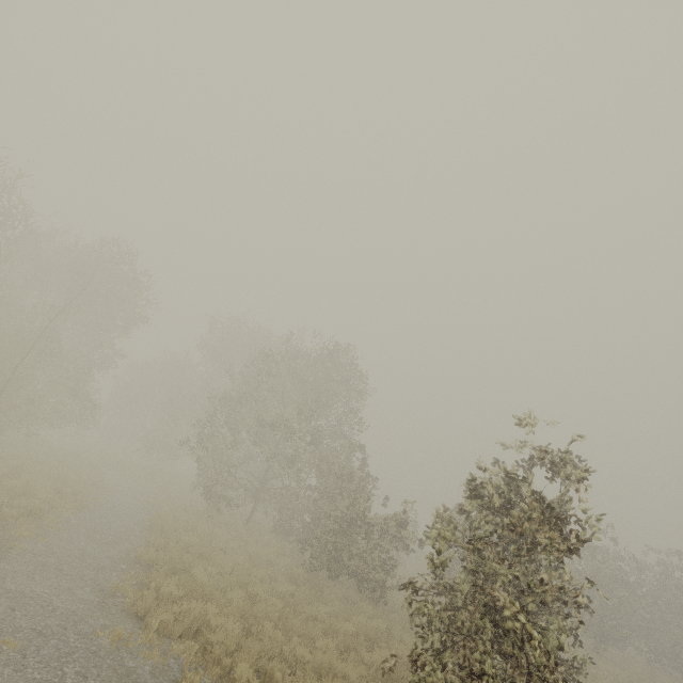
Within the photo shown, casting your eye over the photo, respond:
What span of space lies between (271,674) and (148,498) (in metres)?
17.1

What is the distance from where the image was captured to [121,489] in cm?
2016

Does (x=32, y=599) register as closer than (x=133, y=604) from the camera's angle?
Yes

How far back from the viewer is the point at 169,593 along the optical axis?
838 centimetres

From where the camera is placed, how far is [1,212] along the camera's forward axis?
12.9 metres

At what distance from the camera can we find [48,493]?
13461 mm

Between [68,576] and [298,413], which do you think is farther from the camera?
[298,413]

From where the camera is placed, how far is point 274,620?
9.30 metres

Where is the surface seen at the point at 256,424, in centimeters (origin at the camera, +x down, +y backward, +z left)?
(468, -1934, 481)

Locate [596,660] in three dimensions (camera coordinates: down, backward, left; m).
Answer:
(16.56, -17.75, -13.23)

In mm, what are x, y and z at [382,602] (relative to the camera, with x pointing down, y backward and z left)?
(10757, -14078, -1694)

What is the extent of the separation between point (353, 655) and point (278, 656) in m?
2.07

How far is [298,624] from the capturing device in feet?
28.9

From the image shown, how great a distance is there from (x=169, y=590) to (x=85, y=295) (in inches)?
808

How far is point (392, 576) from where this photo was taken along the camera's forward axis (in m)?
13.2

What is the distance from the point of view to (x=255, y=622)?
831 centimetres

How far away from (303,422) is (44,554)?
1442cm

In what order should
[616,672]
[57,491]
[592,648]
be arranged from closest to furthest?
[57,491] < [616,672] < [592,648]

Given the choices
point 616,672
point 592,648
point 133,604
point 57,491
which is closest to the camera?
point 133,604

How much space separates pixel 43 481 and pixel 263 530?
10.9 meters

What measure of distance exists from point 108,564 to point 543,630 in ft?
36.1

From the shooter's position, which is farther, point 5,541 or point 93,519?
point 93,519
